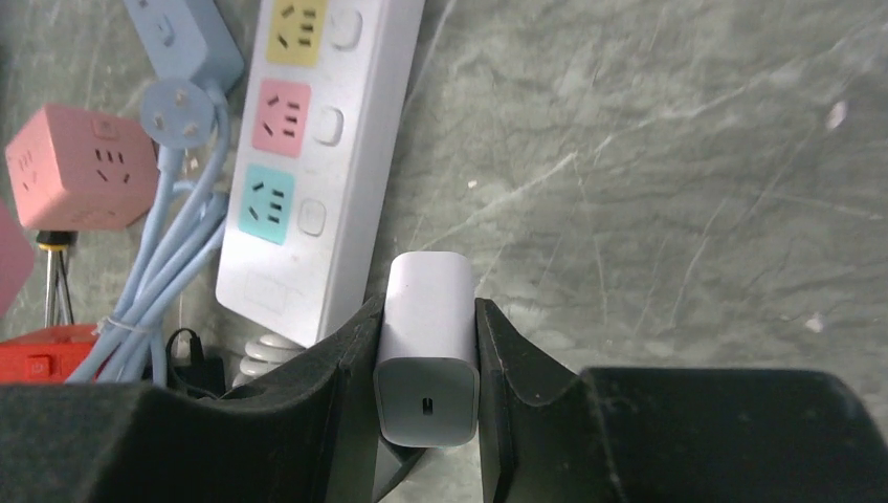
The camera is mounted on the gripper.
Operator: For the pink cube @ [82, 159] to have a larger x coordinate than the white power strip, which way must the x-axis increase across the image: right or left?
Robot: left
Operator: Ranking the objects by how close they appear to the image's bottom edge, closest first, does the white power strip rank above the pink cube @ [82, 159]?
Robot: no
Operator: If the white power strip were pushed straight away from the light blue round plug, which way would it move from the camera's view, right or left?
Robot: right
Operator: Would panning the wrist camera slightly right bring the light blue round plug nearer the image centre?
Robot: no
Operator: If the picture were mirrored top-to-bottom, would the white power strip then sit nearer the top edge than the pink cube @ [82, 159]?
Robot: no
